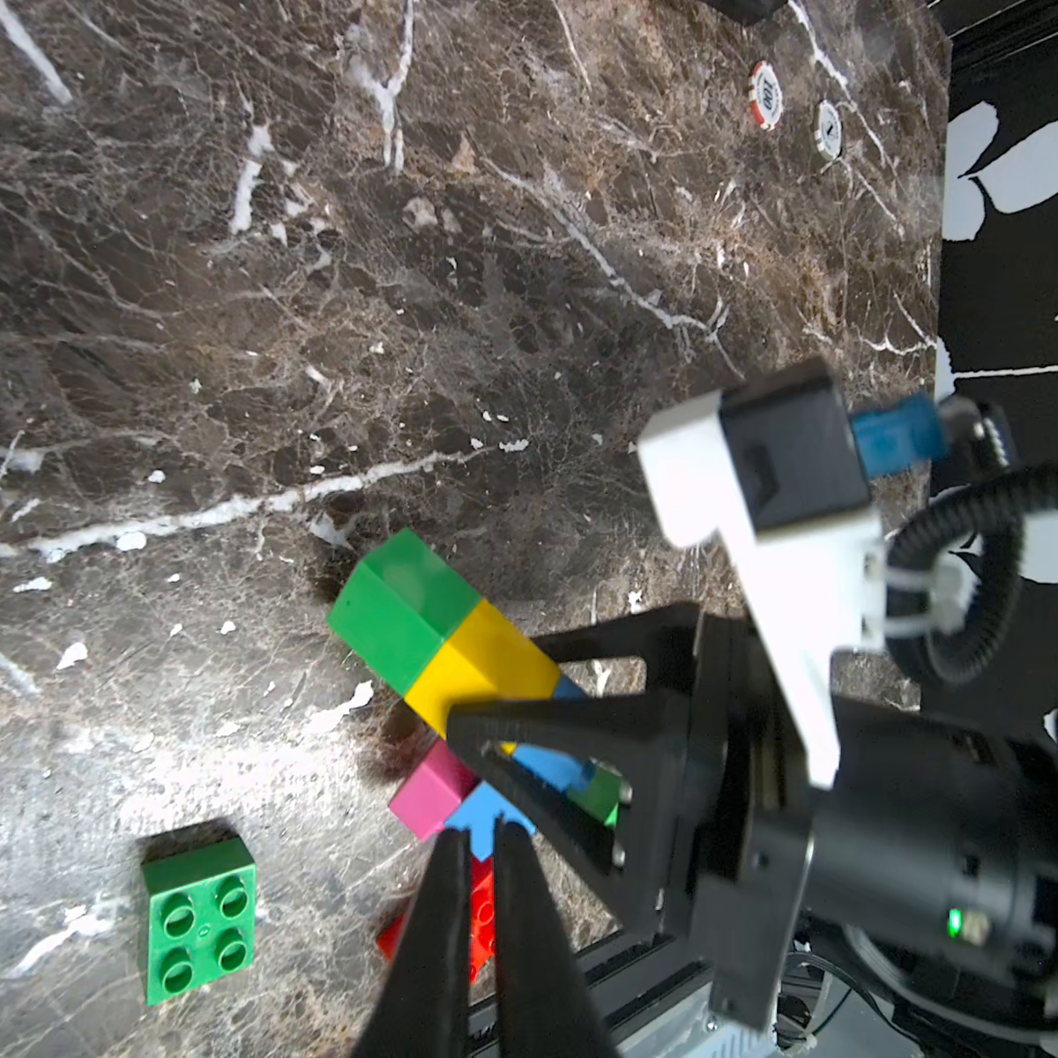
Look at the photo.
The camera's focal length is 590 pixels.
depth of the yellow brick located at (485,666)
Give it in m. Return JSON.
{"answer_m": 0.181}
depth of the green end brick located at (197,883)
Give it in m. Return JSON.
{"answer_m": 0.186}
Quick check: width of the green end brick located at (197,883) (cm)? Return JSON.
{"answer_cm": 3.1}
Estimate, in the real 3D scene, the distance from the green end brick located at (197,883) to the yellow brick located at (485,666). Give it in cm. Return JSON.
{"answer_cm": 11.1}
